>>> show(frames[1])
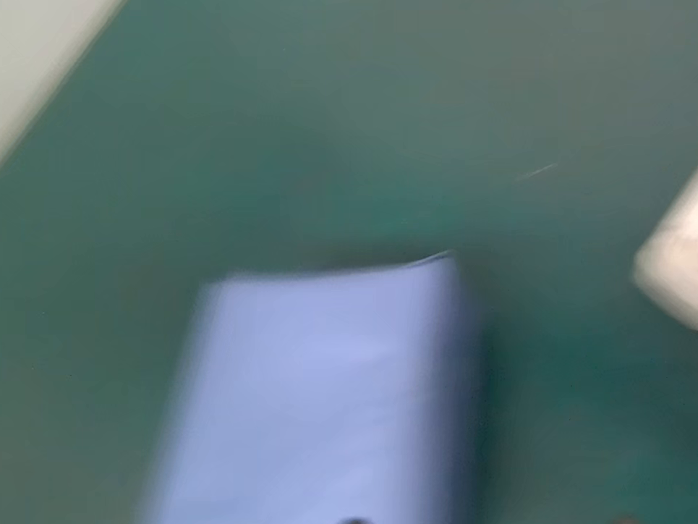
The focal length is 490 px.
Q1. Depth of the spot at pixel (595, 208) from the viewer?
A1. 28.2 centimeters

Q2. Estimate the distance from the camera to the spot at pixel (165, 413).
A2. 37.6 centimeters

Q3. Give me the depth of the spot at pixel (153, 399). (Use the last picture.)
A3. 38.6 centimeters

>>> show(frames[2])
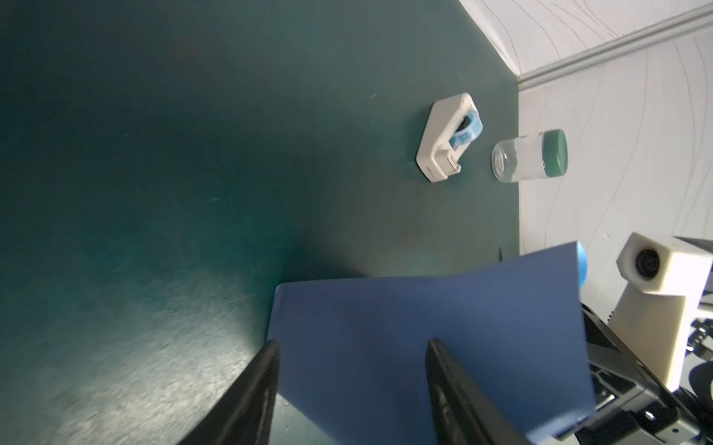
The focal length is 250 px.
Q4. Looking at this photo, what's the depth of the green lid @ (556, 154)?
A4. 43.9 centimeters

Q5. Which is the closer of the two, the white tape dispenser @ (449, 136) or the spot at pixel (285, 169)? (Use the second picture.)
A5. the spot at pixel (285, 169)

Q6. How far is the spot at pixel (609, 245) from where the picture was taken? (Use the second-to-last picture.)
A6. 26.8 centimeters

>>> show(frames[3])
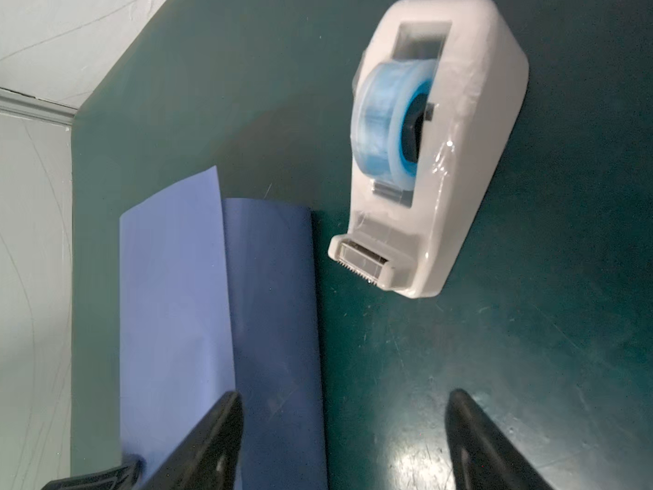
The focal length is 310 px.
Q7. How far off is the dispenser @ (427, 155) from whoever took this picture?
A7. 12.0 centimeters

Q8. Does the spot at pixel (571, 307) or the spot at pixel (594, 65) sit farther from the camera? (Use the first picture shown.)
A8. the spot at pixel (594, 65)

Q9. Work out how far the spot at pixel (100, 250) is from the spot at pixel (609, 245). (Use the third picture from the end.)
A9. 41.8 centimeters

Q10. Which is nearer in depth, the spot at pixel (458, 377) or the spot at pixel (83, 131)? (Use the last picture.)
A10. the spot at pixel (458, 377)

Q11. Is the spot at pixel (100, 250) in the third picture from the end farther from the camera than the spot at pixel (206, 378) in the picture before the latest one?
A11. yes

